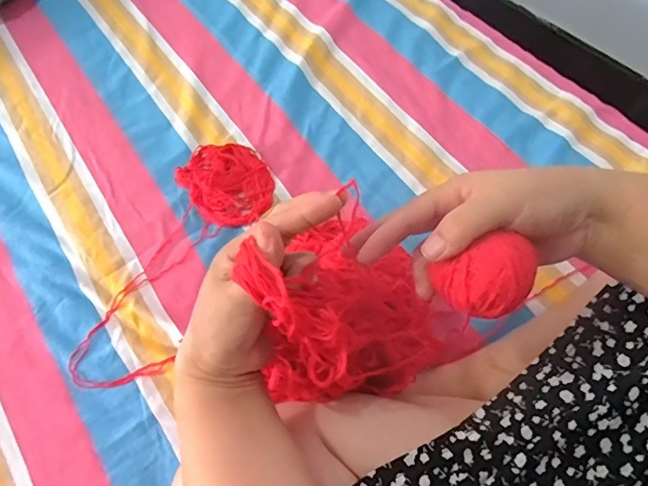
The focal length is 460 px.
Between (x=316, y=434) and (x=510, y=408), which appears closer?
(x=316, y=434)

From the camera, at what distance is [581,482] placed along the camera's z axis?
34.2 centimetres

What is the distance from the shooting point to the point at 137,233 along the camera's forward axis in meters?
0.585

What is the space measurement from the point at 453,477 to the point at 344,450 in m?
0.085

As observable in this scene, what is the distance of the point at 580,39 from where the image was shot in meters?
1.242

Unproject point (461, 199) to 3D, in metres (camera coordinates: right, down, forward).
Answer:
(0.086, -0.028, 0.292)

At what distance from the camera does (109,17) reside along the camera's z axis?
808 millimetres

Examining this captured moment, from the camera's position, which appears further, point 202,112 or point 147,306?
point 202,112

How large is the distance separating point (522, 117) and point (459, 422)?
458 mm

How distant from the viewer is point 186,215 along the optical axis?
596mm

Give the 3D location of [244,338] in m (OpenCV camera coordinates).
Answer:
(-0.049, 0.058, 0.285)

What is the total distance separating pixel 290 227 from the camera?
29.0 cm

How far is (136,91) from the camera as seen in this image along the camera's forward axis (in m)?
0.715

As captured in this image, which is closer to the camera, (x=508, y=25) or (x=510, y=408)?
(x=510, y=408)

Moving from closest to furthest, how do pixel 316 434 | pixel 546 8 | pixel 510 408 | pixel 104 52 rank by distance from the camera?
1. pixel 316 434
2. pixel 510 408
3. pixel 104 52
4. pixel 546 8

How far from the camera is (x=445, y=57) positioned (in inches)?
27.82

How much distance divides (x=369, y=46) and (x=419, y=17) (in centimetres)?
10.8

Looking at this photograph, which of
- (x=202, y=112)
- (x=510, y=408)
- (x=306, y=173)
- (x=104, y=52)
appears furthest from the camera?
(x=104, y=52)

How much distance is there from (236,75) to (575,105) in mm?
495

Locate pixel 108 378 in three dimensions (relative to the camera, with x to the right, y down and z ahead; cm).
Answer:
(-23.5, 14.8, 50.8)

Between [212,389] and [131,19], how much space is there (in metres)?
0.747

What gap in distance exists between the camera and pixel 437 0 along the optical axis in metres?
0.786

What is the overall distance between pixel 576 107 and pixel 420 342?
459mm
